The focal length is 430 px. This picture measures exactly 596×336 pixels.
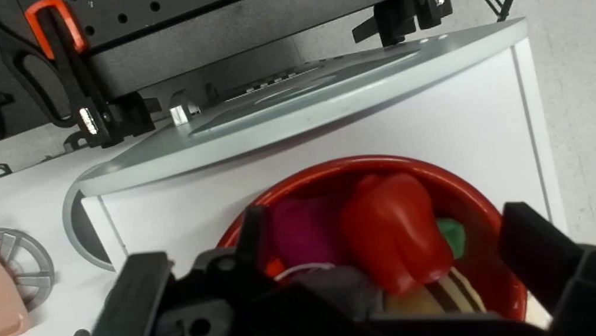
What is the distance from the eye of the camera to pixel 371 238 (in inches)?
7.03

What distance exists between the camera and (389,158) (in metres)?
0.189

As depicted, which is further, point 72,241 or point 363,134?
point 72,241

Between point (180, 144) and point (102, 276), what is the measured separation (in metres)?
0.502

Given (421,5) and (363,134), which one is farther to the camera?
(421,5)

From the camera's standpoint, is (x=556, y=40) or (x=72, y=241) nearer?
(x=72, y=241)

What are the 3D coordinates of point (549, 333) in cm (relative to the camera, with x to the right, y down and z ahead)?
(4.8, 3.2, 8.2)

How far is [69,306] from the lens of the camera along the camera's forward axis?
63.5 cm

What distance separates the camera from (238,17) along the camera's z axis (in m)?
0.343

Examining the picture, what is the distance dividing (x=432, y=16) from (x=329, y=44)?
2.116ft

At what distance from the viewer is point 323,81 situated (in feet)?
0.881

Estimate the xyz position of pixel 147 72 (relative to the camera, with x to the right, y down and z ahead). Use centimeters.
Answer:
(-11.9, -7.5, 34.8)

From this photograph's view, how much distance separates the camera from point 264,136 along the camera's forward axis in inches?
7.41

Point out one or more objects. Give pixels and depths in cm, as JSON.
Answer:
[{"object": "red pepper", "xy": [394, 228], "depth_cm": 17.5}]

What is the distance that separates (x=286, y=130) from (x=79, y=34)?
21.1 centimetres

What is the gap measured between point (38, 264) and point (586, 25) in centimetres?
121.7

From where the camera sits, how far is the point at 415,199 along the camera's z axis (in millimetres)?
180

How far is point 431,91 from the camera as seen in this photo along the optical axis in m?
0.236
